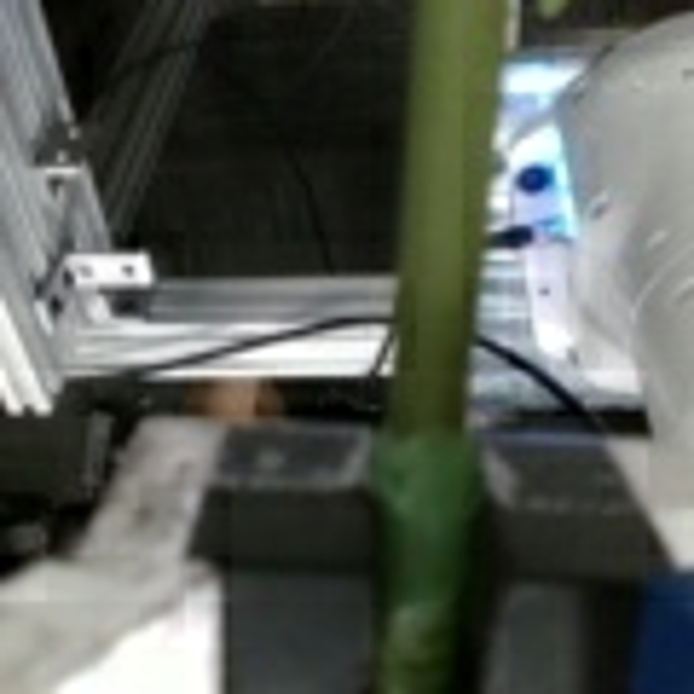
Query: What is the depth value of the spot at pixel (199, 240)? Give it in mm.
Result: around 1405 mm
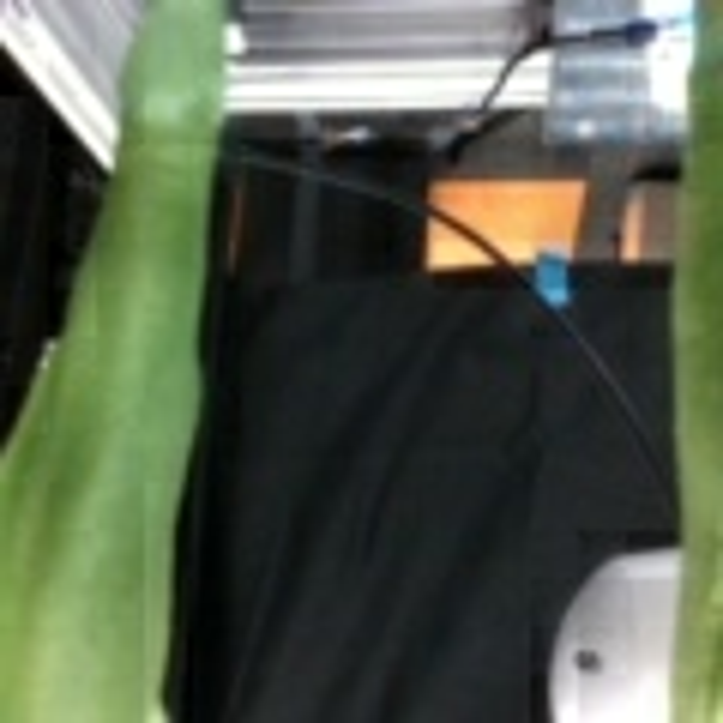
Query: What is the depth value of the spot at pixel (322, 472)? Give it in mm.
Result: around 1132 mm
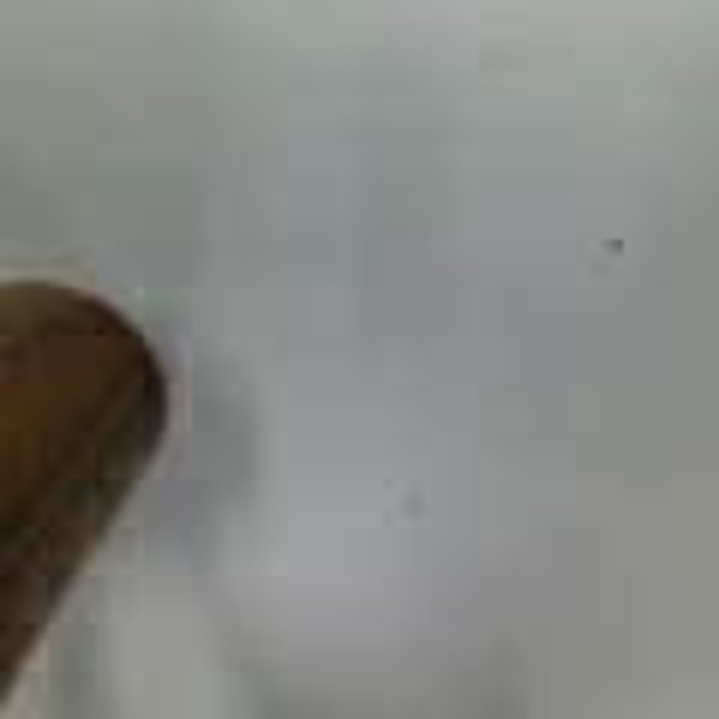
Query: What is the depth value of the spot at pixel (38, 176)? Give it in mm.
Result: around 309 mm
